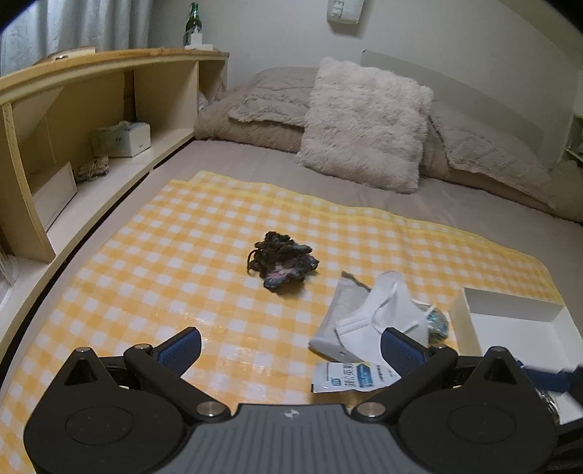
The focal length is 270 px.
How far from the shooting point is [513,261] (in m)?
0.515

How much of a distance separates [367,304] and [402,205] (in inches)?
16.10

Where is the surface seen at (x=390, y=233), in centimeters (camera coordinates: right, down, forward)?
(20.0, -6.6, 52.1)

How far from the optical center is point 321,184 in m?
0.666

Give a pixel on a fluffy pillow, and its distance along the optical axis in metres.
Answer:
(368, 124), 0.633 metres

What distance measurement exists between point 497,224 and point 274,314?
744 mm

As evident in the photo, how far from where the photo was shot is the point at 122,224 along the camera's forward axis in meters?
0.419

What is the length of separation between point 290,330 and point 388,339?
0.681ft

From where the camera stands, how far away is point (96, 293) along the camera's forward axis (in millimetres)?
290

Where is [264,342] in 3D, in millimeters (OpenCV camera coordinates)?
(-31, 89, 304)

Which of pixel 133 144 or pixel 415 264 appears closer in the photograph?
pixel 415 264

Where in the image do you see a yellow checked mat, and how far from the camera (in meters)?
[153,255], 0.369 meters

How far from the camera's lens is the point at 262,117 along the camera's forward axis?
0.731 m

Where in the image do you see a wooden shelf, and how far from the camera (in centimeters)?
[109,109], 60.2 centimeters

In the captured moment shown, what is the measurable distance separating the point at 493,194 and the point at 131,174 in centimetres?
119.8

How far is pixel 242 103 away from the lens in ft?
2.381

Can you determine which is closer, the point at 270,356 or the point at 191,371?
the point at 191,371

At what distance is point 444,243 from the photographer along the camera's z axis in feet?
1.711

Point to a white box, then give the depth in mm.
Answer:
[510,310], 365 mm

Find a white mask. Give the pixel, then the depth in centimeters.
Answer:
(379,314), 32.4 centimeters

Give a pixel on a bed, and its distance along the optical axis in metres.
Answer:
[255, 164], 0.691 metres

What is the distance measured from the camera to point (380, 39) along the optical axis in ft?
2.597

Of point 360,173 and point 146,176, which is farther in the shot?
point 360,173
